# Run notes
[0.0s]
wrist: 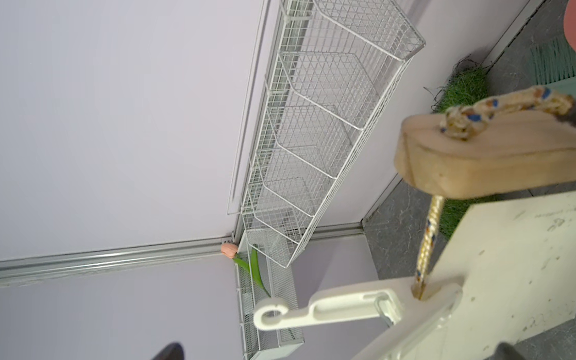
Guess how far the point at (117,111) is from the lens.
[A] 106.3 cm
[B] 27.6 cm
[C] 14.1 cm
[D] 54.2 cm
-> [D]
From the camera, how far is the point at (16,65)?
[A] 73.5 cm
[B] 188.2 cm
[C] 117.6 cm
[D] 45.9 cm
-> [D]
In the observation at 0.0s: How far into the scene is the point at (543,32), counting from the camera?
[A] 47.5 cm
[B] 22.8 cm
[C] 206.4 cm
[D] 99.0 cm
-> [A]
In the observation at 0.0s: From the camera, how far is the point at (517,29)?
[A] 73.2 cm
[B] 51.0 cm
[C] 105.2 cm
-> [B]
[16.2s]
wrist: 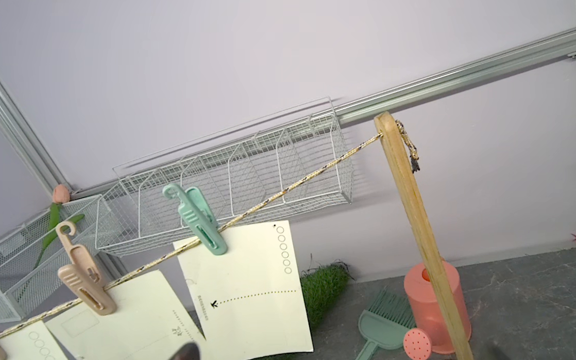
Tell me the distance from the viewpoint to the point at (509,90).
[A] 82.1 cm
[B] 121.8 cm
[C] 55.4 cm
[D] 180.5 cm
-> [C]
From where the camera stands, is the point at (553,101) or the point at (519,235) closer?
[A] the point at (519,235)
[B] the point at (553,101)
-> [B]
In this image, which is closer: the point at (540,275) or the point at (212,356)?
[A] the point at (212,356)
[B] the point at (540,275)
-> [A]
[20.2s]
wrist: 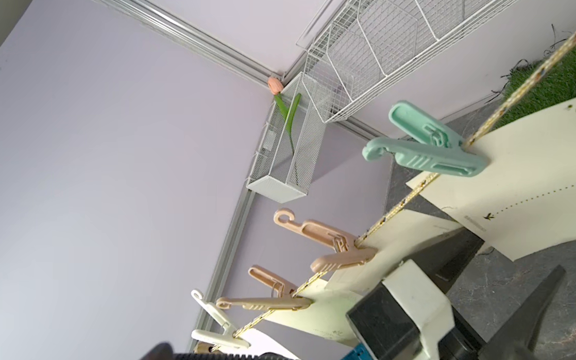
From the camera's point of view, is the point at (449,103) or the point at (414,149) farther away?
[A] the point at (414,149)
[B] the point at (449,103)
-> [B]
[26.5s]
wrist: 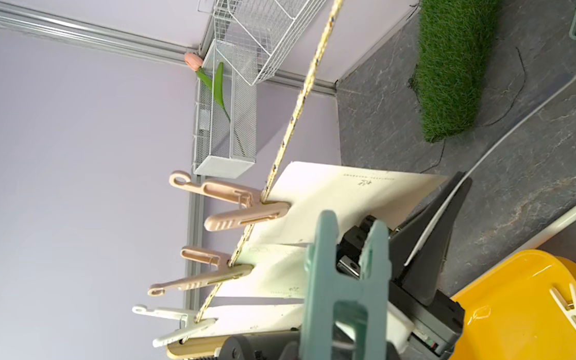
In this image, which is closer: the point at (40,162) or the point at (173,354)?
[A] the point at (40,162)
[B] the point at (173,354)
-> [B]
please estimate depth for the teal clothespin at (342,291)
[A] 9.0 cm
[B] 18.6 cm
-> [A]
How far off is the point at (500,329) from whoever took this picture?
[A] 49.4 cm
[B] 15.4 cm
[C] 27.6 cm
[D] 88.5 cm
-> [A]
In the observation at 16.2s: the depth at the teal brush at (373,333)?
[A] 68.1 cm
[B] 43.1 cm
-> [A]
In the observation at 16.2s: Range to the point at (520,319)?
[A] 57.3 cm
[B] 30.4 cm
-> [A]
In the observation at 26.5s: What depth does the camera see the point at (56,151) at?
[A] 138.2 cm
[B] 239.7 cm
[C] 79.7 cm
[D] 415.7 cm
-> [C]
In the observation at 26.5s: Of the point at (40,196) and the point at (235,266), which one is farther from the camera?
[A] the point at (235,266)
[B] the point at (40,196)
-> [B]
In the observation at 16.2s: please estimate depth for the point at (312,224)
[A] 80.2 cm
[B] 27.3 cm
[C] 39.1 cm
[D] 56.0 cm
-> [A]
